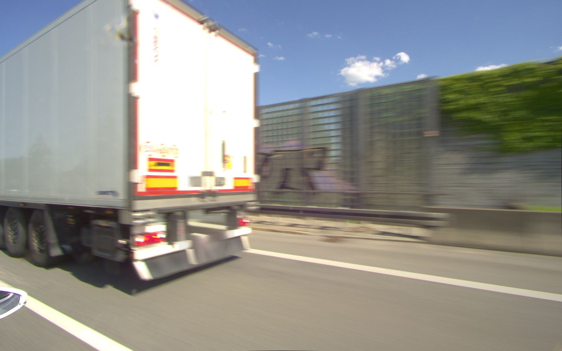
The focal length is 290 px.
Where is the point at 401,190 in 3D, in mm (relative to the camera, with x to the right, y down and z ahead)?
(3611, 281, 8662)

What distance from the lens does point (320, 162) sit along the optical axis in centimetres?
1003

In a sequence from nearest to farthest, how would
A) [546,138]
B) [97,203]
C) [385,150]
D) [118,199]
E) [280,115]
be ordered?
[118,199]
[97,203]
[546,138]
[385,150]
[280,115]

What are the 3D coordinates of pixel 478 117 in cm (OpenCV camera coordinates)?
(549, -169, 801)

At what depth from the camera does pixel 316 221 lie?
9838 millimetres

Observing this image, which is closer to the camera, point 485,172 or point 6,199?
point 6,199

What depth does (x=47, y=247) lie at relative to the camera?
205 inches

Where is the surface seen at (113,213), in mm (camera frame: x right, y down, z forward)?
(-2821, 521, 4828)

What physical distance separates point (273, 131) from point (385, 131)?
13.2ft

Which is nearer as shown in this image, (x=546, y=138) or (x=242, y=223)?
(x=242, y=223)

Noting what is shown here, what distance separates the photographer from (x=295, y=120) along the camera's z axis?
1059 centimetres

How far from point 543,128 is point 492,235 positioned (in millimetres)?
3312

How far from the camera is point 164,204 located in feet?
10.4

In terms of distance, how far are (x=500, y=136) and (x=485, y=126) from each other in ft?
1.51

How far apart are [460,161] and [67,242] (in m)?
9.61

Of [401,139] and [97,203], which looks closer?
[97,203]

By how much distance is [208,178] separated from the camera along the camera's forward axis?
3.48m

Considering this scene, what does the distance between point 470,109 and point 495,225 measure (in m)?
3.48

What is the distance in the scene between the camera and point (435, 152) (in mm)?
8113

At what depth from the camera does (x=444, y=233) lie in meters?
6.80

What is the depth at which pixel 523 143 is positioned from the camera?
751cm

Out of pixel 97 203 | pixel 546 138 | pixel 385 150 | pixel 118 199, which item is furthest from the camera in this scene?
pixel 385 150

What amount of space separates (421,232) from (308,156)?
4.29 meters
